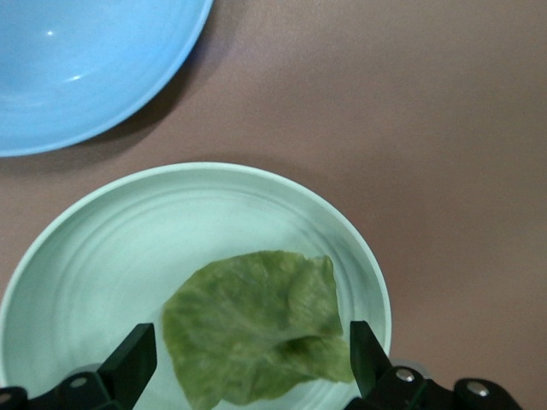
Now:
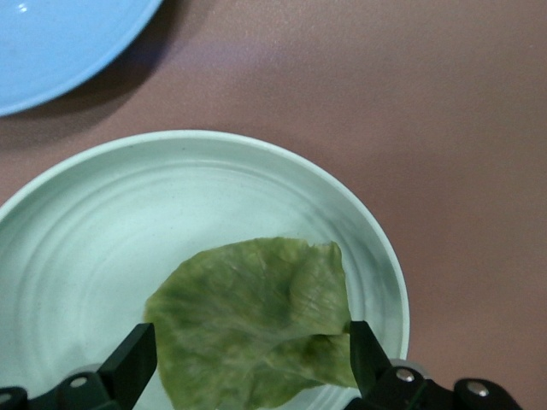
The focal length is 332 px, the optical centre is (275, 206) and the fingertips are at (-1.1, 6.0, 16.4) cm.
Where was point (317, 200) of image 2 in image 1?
[313, 218]
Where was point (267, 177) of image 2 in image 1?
[270, 199]
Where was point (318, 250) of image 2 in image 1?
[313, 263]
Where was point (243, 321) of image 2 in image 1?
[247, 322]
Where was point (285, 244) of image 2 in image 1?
[285, 257]
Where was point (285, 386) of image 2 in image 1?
[283, 380]
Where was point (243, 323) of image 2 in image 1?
[247, 324]
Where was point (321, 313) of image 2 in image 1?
[315, 318]
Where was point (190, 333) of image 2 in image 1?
[201, 332]
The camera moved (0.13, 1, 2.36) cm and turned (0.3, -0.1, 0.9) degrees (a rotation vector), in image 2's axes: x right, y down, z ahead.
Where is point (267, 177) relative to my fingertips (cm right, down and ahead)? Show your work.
Same point in image 1: (270, 199)
Lens distortion: small
Corrected for the turn = (270, 199) rotated by (-0.3, 0.1, -0.9) degrees = (270, 201)
Disparity in y = 201 − 177 = 24 px
Pixels from centre = 201 − 206 = -5 px
Depth = (focal length × move down − pixels from centre × move ahead) ÷ disparity = (332 × 1 − (-5) × 2.36) ÷ 24 = (332 − (-11.8)) ÷ 24 = 343.8 ÷ 24 = 14.3 cm
Right of the camera = (x − centre x) × depth ÷ focal length = (267 − 275) × 14.3 ÷ 332 = -0.3 cm
Down from the camera = (y − centre y) × depth ÷ focal length = (177 − 206) × 14.3 ÷ 332 = -1.2 cm
From the fingertips = (right, down, depth) − fingertips = (-0.3, -1.2, 14.3) − (-1.1, 6.0, 16.4) = (0.8, -7.2, -2.1) cm
Between the fingers? no
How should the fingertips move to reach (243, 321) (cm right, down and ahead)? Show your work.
Same point in image 1: (247, 322)
Lens distortion: small
Corrected for the turn = (247, 322) rotated by (-0.3, 0.1, -0.9) degrees = (249, 324)
Disparity in x = 249 − 243 = 6 px, too small to triangulate
Depth ≈ 15.2 cm
Right of the camera = (x − centre x) × depth ÷ focal length = (243 − 275) × 15.2 ÷ 332 = -1.5 cm
Down from the camera = (y − centre y) × depth ÷ focal length = (321 − 206) × 15.2 ÷ 332 = 5.3 cm
From the fingertips = (right, down, depth) − fingertips = (-1.5, 5.3, 15.2) − (-1.1, 6.0, 16.4) = (-0.4, -0.7, -1.2) cm
Between the fingers? yes
